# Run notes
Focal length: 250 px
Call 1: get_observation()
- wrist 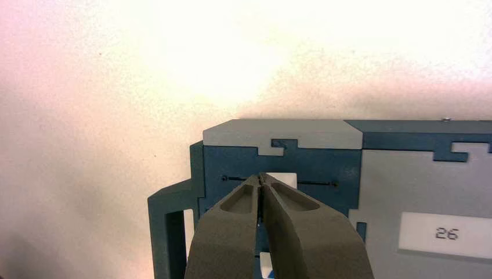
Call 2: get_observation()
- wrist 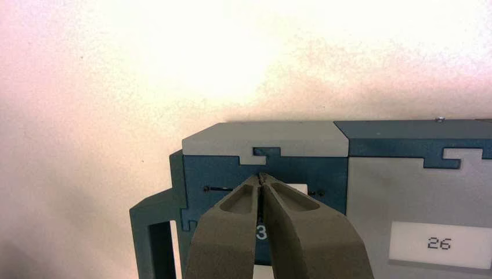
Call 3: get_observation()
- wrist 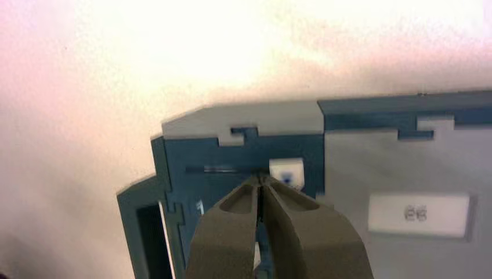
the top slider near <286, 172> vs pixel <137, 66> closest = top slider near <286, 172>
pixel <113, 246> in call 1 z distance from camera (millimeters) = 313
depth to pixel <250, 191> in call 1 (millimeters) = 110
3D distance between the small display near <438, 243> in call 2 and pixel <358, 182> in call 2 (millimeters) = 56
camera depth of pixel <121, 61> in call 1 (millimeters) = 268
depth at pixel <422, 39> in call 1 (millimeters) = 203
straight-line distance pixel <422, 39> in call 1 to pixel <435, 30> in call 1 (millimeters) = 11
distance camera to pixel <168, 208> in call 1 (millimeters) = 182
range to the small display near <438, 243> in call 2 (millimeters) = 136
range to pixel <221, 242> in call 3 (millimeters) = 71
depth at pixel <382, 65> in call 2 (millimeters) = 202
